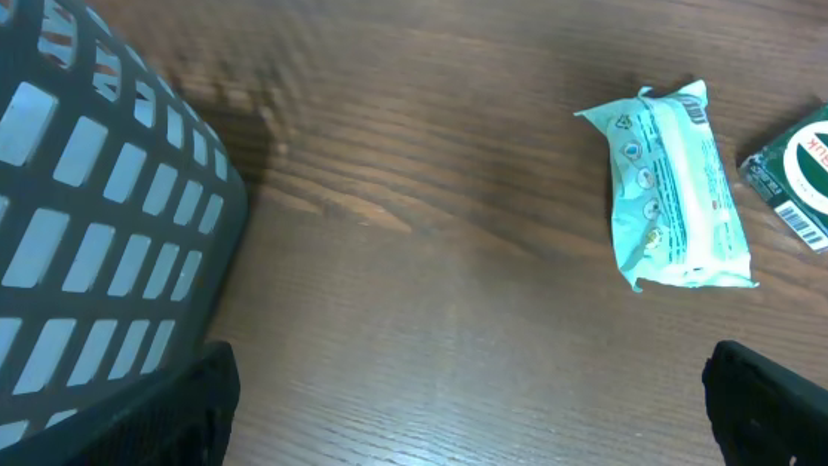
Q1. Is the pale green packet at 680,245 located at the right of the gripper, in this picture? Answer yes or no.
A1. yes

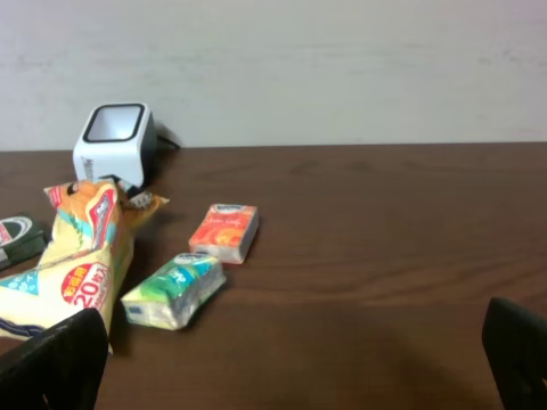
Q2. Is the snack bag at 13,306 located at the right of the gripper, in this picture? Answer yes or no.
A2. no

